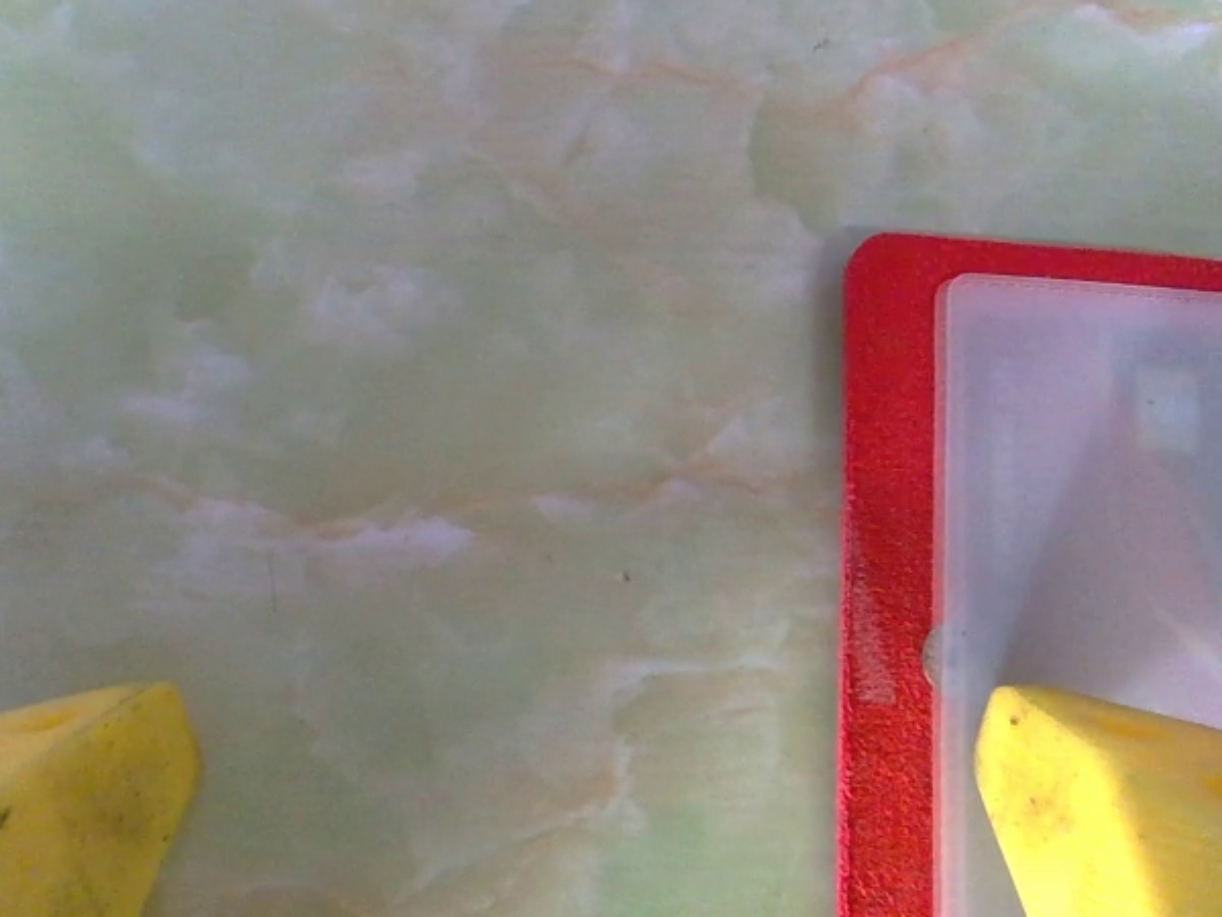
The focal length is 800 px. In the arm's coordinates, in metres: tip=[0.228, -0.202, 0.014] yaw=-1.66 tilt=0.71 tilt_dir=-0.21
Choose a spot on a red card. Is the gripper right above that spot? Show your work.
Red card: at (1080, 351)
Going straight down, the gripper lands at: (576, 673)
Gap right in the image ≈ 0.067 m
Gap up in the image ≈ 0.043 m
Image right, in the arm's axes = (cos(yaw), sin(yaw)) = (cos(-1.66), sin(-1.66)) = (-0.089, -0.996)
Image up, in the arm's axes = (-sin(yaw), cos(yaw)) = (0.996, -0.089)
Move = gap right · image right + gap up · image up = 0.067 · (-0.089, -0.996) + 0.043 · (0.996, -0.089) = (0.037, -0.071) m
New position = tip + move = (0.228, -0.202) + (0.037, -0.071) = (0.265, -0.273) m
Distance to move = √(0.037² + (-0.071)²) = 0.080 m
Lined up (within 0.02 m)? 0.080 ≥ 0.02, so no
